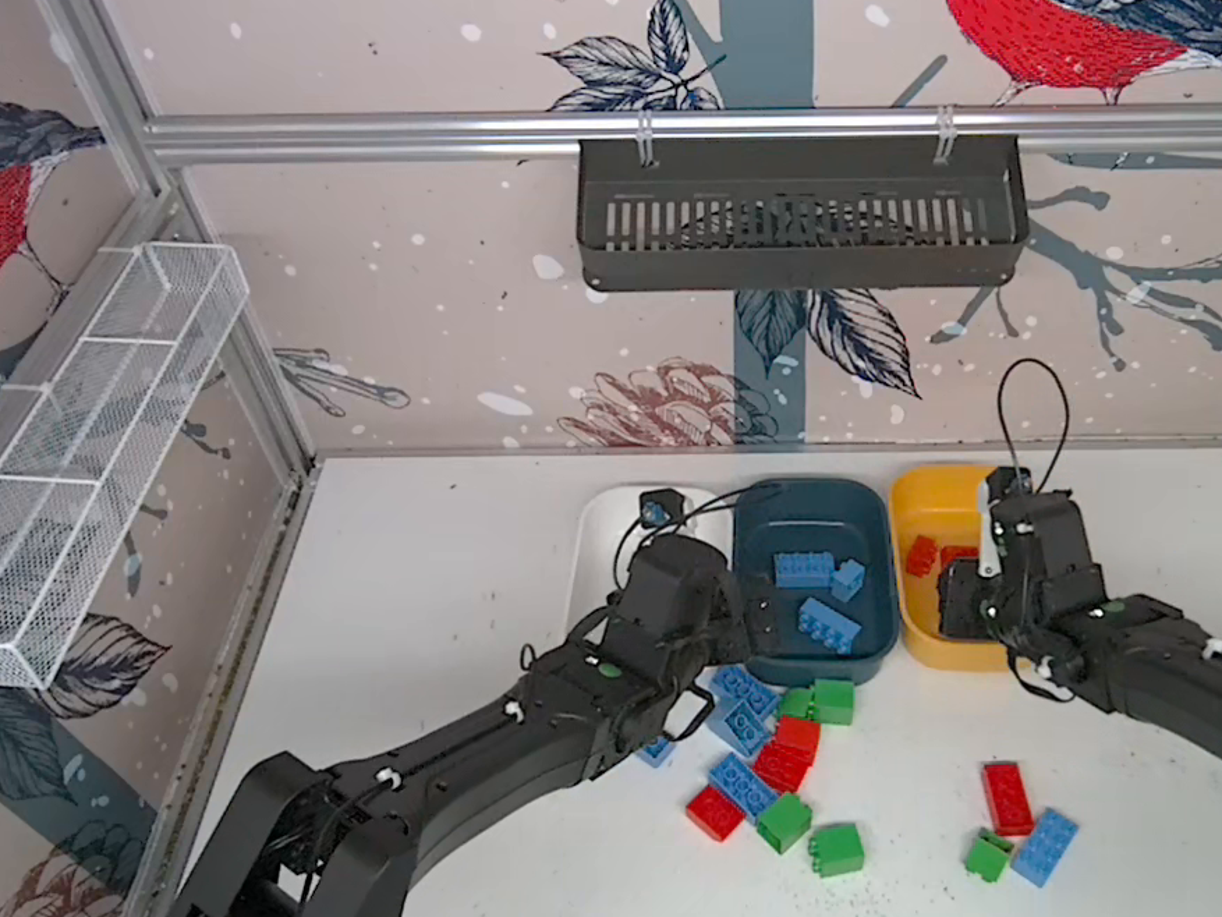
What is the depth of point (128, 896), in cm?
93.6
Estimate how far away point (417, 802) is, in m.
0.499
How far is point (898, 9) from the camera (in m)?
0.895
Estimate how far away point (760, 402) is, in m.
1.232
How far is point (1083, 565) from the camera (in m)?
0.732
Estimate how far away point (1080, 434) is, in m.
1.275
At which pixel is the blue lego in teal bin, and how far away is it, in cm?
(797, 566), 109.8 cm
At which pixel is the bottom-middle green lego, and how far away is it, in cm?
(787, 818), 90.6 cm
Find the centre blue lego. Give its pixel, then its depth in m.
(736, 774), 0.945 m
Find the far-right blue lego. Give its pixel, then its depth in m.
(1038, 856), 0.895 m
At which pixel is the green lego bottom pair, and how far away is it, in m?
(836, 846), 0.894 m
